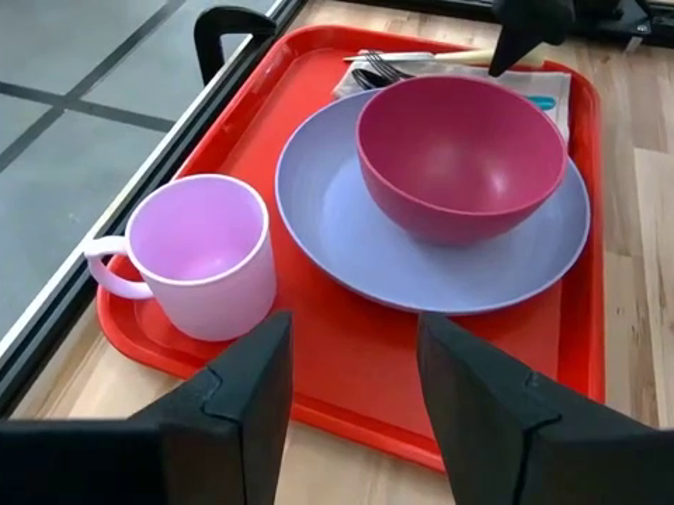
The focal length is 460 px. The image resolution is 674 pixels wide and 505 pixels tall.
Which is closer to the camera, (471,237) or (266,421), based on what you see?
(266,421)

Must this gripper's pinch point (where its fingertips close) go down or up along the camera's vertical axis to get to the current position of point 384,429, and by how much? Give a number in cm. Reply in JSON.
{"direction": "down", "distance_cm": 8.9}

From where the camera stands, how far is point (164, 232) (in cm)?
29.5

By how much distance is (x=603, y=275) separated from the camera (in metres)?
0.340

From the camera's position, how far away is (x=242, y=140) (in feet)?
1.489

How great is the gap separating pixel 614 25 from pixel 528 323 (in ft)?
1.423

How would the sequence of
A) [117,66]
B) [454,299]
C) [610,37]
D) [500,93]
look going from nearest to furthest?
[454,299], [500,93], [610,37], [117,66]

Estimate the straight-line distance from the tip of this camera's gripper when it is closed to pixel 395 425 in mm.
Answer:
206

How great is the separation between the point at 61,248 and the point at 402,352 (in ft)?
4.790

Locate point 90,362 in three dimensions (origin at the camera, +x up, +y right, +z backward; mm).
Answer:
(-79, -176, -315)

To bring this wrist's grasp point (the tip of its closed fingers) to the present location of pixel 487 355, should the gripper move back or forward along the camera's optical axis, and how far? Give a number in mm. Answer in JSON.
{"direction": "back", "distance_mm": 28}

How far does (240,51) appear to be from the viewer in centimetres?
52.4

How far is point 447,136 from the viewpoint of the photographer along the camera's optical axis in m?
0.390

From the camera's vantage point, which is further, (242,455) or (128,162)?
(128,162)

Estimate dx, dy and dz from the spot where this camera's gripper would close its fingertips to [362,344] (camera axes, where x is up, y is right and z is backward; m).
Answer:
(-0.045, 0.012, -0.215)

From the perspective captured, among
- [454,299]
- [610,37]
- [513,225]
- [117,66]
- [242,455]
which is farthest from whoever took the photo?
[117,66]

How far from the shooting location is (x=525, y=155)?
0.356 meters

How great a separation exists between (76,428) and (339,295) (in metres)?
0.316

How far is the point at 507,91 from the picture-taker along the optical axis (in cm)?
35.9

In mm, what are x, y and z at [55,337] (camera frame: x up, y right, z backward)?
(-61, -203, -319)

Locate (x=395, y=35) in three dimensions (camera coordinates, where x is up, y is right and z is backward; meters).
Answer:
(0.254, 0.068, -0.537)

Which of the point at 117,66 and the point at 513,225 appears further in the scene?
the point at 117,66

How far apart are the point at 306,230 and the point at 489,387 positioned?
0.300 m

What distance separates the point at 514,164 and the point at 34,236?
5.236 ft

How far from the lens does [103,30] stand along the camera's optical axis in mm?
2320

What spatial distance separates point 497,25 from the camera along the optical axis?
595mm

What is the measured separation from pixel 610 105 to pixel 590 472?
0.550 metres
